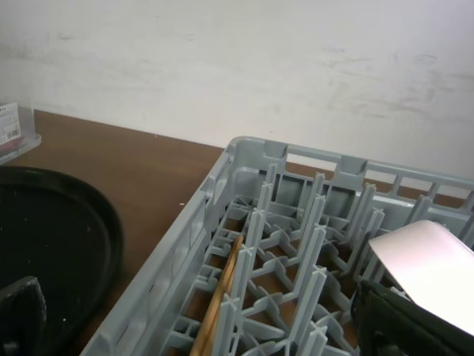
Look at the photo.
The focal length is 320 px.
gripper tip distance to the chopstick:
17.8 cm.
